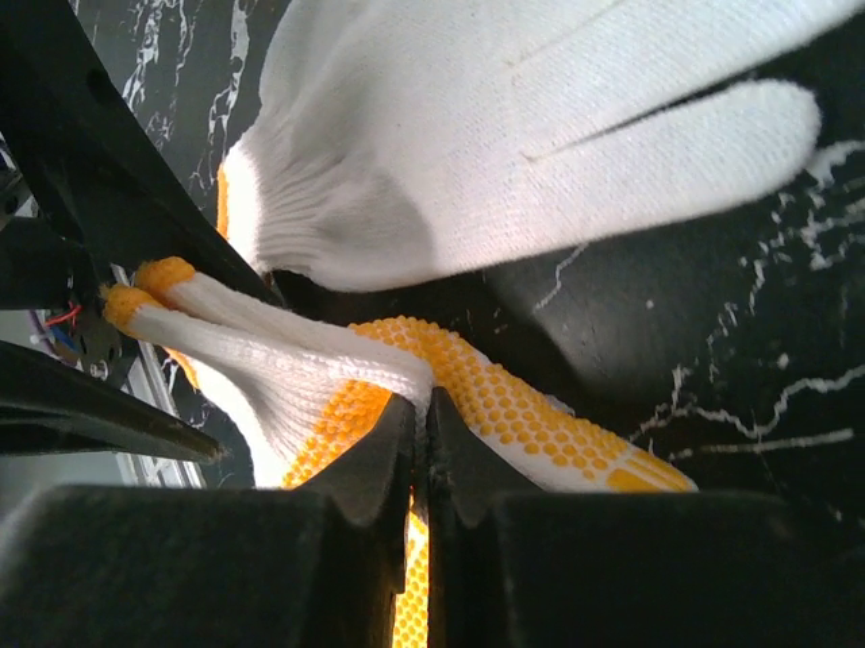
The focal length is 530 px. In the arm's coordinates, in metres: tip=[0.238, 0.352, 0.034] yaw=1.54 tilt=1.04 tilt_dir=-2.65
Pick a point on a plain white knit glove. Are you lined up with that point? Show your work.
Plain white knit glove: at (439, 138)
Going straight down, the gripper lands at: (466, 392)
Offset right in the image ≈ -0.003 m
Offset up in the image ≈ 0.076 m
Image right, in the arm's axes = (cos(yaw), sin(yaw)) = (cos(1.54), sin(1.54)) = (0.031, 1.000)
Image up, in the arm's axes = (-sin(yaw), cos(yaw)) = (-1.000, 0.031)
Move = offset right · image right + offset up · image up = -0.003 · (0.031, 1.000) + 0.076 · (-1.000, 0.031) = (-0.076, -0.001) m
New position = tip + move = (0.238, 0.352) + (-0.076, -0.001) = (0.162, 0.351) m
Length of the move = √((-0.076)² + (-0.001)²) = 0.076 m
Lined up (within 0.02 m)? 0.076 ≥ 0.02, so no
